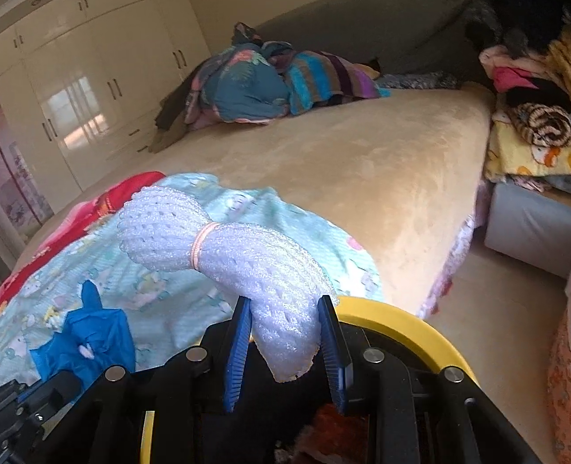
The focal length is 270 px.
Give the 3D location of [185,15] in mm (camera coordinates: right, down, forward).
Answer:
(-1151, -2522, 2253)

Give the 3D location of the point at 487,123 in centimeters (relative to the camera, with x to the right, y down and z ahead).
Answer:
(62.3, -33.8, 61.6)

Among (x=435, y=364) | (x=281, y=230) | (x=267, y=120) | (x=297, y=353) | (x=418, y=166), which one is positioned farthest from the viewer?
(x=267, y=120)

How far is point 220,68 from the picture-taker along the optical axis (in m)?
1.12

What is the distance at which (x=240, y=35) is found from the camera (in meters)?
1.58

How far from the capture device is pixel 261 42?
1439mm

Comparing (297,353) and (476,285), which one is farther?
(476,285)

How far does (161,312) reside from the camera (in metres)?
0.30

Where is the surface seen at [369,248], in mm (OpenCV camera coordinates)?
(120, 23, 376)

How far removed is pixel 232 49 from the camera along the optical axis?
44.21 inches

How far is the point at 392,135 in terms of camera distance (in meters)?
0.58

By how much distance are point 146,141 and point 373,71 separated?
2371 millimetres

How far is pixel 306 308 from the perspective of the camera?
112 millimetres

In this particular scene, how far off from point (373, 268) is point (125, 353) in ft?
1.07

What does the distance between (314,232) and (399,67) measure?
126.2cm

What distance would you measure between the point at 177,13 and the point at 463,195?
11.030ft

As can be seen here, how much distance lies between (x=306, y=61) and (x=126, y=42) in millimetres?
2389

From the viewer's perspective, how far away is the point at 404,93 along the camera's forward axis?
2.995ft

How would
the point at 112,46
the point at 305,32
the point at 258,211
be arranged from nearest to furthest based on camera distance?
1. the point at 258,211
2. the point at 305,32
3. the point at 112,46

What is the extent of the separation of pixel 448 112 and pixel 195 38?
3.03m

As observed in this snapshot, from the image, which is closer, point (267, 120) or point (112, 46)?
point (267, 120)

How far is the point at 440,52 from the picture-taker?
0.92m

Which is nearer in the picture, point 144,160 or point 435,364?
point 435,364
